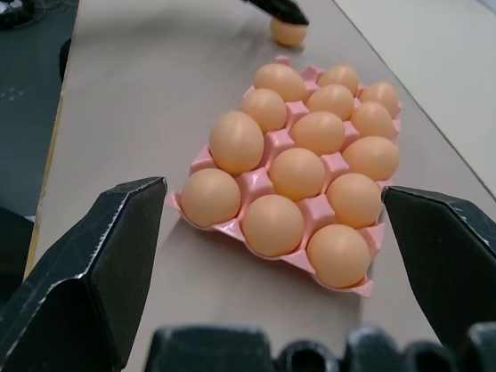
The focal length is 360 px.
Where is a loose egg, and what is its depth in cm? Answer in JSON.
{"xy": [288, 31], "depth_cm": 42.9}
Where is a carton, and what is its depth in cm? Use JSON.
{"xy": [366, 288], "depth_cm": 21.4}
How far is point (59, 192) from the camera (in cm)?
24.7
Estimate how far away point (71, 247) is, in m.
0.062
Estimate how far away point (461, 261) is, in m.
0.069
